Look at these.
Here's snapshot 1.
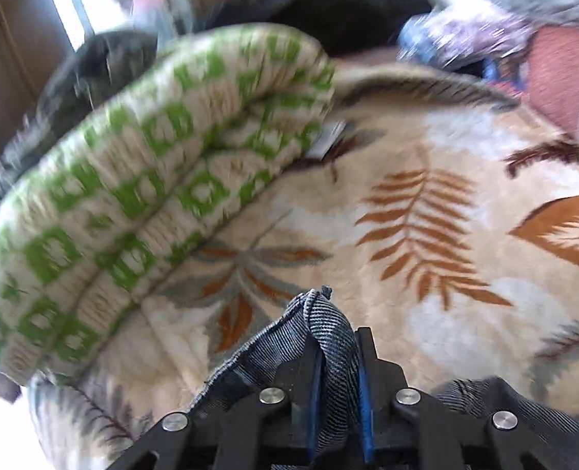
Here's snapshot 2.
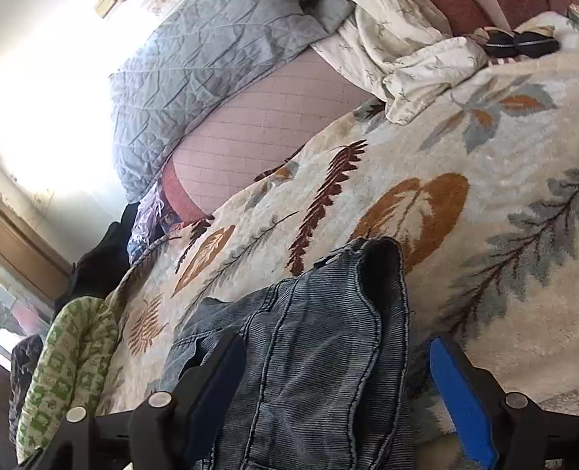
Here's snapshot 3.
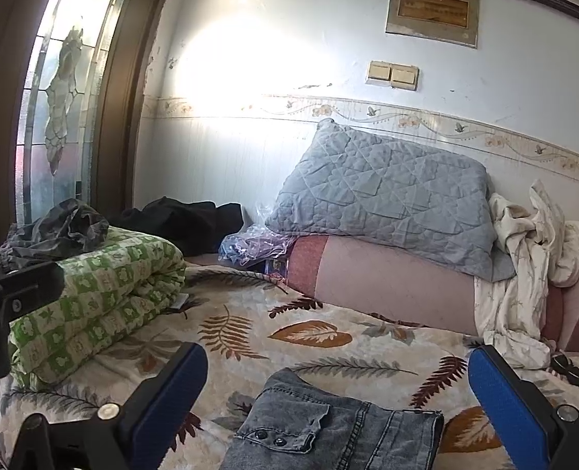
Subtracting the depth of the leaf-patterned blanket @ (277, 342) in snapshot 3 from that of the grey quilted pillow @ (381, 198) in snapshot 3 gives 0.165 metres.
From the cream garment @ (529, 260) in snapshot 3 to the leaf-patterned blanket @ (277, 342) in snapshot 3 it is 0.652 metres.
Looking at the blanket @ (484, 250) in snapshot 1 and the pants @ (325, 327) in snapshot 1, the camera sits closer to the pants.
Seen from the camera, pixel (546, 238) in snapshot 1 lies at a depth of 0.220 metres.
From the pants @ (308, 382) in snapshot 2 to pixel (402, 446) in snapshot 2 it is 0.064 metres.
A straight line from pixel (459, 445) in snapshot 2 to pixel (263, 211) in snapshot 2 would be 0.438 metres long.
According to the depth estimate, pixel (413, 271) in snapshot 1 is 0.237 metres from the camera.
